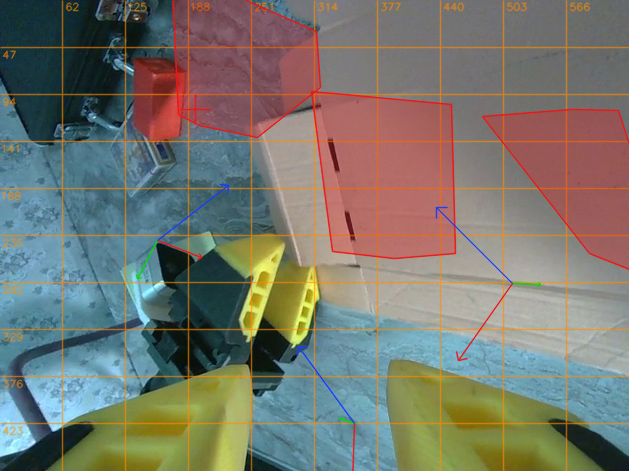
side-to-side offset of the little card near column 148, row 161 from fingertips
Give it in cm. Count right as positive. -15.8
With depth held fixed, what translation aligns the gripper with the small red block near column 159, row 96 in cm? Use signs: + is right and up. -12.5, 4.3
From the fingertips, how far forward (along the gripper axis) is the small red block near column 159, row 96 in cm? 25.6
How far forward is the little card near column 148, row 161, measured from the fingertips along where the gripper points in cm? 28.8
